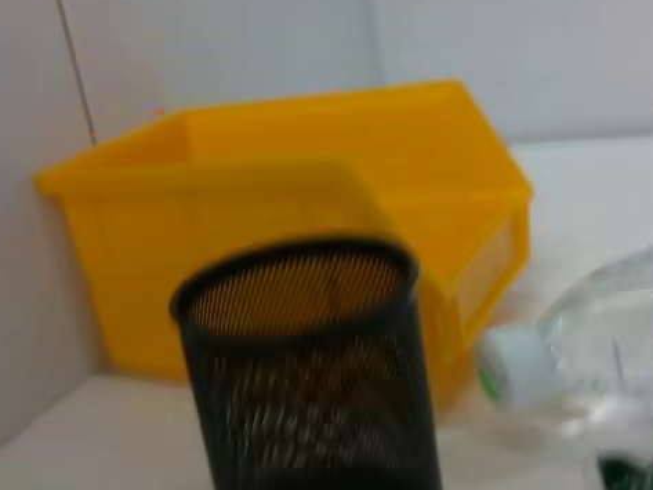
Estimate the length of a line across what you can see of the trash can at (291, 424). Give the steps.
Physical size: about 7.3 cm
Opposite edges: (203, 434), (429, 409)
Size in pixels = sqrt((429 - 203)^2 + (434 - 409)^2) = 227 px
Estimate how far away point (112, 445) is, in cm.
40.2
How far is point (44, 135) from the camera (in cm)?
44.4
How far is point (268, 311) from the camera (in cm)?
30.6
